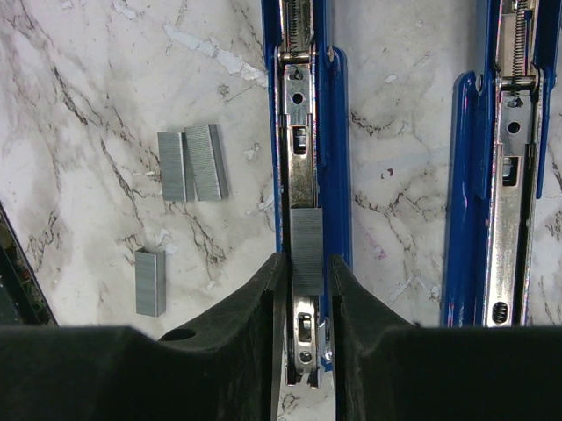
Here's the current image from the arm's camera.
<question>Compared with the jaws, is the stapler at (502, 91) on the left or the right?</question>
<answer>right</answer>
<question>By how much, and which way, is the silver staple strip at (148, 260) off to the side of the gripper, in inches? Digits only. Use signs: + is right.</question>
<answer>-3.3</answer>
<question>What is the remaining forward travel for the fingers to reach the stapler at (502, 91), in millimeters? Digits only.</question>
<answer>35</answer>
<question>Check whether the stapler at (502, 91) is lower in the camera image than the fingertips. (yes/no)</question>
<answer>No</answer>
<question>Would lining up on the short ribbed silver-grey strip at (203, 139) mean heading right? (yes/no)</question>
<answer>No</answer>
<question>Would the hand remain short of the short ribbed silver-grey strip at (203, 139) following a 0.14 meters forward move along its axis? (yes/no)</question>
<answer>No</answer>
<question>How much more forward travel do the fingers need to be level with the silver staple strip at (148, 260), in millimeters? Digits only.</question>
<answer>25</answer>
